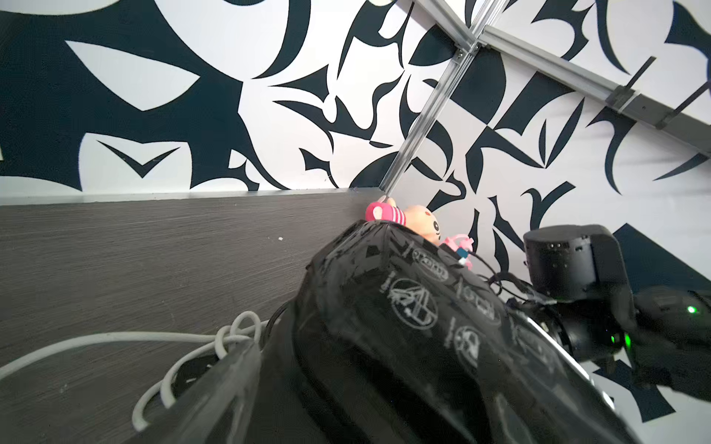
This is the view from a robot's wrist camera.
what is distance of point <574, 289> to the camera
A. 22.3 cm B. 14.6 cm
A
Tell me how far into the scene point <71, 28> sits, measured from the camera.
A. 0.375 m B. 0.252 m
B
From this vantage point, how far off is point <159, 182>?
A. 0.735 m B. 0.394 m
B
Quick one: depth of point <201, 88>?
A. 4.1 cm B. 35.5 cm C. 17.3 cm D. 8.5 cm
B
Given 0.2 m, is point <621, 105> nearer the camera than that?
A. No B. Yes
A
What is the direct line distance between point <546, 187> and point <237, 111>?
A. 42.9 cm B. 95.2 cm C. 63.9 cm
C
